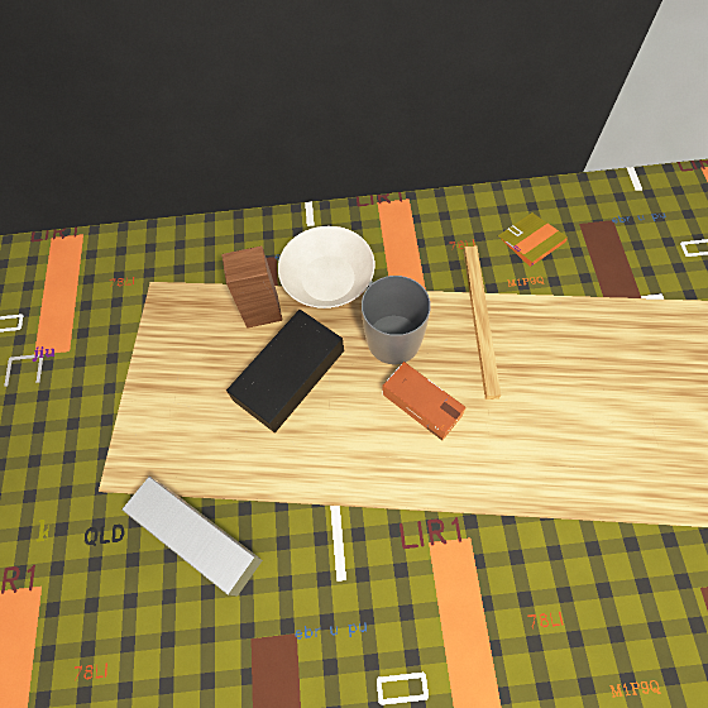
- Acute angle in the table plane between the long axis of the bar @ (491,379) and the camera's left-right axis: 88 deg
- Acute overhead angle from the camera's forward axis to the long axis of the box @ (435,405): 45 deg
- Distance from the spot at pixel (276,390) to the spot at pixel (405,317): 15 centimetres
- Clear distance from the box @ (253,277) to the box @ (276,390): 2 centimetres
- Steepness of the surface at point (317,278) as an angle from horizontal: 0 deg
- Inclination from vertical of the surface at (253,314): 0 deg
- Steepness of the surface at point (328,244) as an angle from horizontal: 46 deg
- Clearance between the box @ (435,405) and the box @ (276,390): 6 centimetres
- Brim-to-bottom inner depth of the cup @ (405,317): 7 centimetres
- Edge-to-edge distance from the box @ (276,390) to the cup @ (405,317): 2 centimetres
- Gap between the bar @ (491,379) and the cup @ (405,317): 5 centimetres
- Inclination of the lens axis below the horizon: 65 deg
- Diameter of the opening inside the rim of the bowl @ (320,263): 10 centimetres
